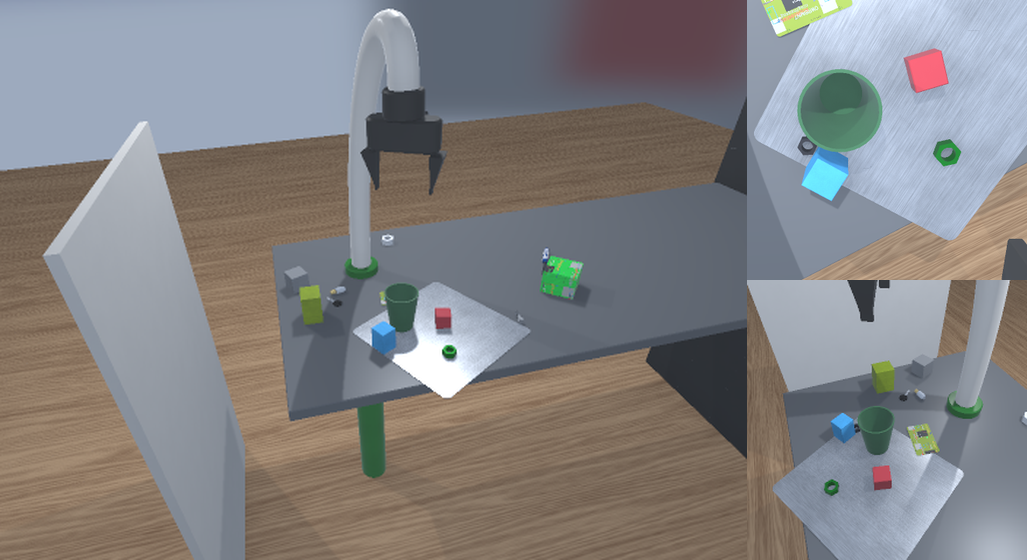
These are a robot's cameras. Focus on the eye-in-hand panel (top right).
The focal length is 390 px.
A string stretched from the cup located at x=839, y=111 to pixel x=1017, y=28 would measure two hundred six millimetres.
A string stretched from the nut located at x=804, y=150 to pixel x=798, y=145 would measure nine millimetres.
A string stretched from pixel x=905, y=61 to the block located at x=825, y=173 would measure one hundred forty-four millimetres.
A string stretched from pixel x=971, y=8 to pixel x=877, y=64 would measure one hundred eleven millimetres.
